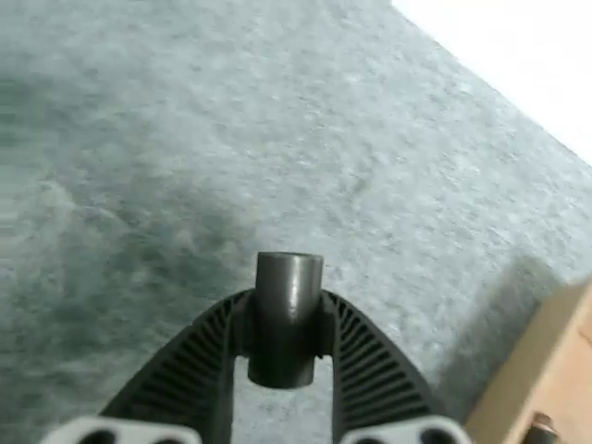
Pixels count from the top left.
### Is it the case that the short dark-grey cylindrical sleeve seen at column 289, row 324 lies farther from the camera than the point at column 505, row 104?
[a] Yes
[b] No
b

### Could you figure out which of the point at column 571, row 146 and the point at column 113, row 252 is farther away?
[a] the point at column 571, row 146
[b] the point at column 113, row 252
a

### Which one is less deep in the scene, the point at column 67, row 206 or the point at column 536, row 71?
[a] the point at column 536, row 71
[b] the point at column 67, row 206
b

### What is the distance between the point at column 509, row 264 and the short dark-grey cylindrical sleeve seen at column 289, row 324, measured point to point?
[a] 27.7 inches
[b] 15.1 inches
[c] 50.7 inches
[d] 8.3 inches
d

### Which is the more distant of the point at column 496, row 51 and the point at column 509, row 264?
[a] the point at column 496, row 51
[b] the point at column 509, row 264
a

